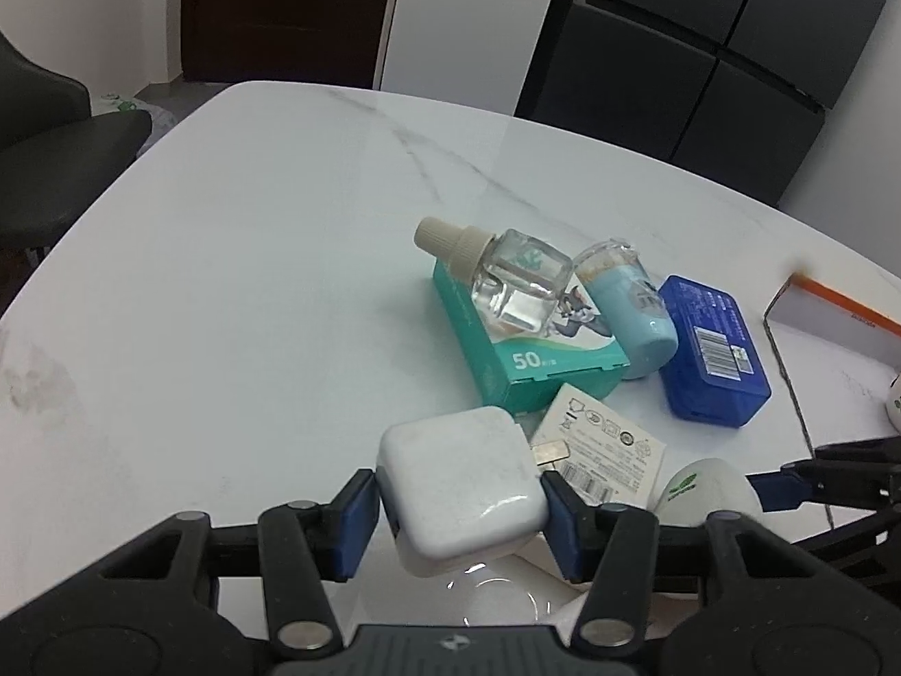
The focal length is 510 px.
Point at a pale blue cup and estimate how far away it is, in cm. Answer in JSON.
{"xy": [632, 308], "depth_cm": 25.6}
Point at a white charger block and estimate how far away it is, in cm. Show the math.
Pixel: (461, 486)
Edge pixels: (385, 509), (536, 466)
Span in pixels = sqrt((536 - 385)^2 + (509 - 466)^2) = 157 px
True span: about 4.1 cm
Distance = focal length * true span / span in pixels = 510 * 4.1 / 157 = 13.3 cm
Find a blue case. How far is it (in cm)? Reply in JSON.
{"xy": [712, 351], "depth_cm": 26.6}
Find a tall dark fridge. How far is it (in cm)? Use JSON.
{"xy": [720, 14], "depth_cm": 91.1}
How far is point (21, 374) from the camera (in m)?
0.191
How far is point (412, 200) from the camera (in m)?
0.345
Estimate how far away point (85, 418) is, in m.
0.190
